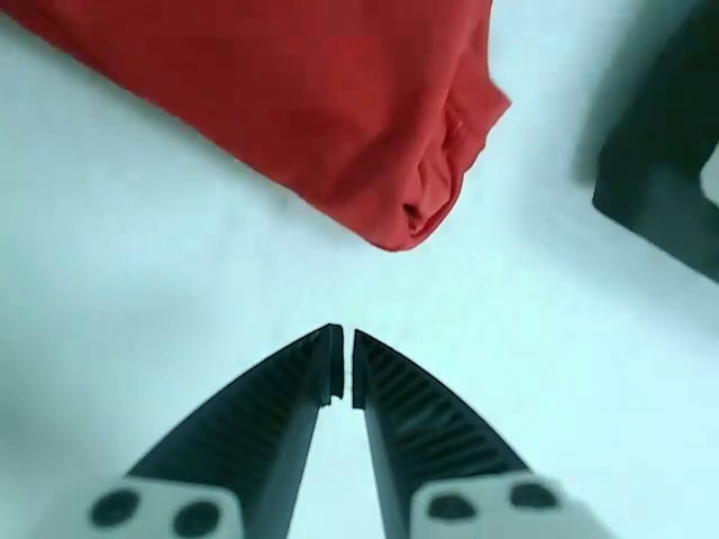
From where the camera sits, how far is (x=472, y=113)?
170 millimetres

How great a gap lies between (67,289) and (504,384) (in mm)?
161

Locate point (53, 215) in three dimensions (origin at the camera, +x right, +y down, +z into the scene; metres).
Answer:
(-0.104, -0.018, 0.166)

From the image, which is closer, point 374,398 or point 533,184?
point 374,398

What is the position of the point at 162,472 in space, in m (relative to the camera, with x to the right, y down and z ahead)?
(-0.033, 0.032, 0.081)

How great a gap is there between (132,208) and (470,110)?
11.7cm

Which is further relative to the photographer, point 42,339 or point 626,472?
point 626,472

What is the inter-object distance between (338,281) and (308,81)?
67mm

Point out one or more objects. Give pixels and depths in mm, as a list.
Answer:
- black fabric [662, 179]: 154 mm

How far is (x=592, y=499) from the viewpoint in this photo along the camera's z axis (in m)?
0.21

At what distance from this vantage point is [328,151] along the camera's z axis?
16.3 cm

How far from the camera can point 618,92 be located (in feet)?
0.58

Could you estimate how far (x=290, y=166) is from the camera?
16.6 centimetres

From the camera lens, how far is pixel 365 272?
18.1 cm

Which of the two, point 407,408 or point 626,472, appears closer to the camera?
point 407,408

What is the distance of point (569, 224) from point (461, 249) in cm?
4.1

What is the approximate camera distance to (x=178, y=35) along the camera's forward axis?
0.15 m

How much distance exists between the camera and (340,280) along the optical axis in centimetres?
18.1
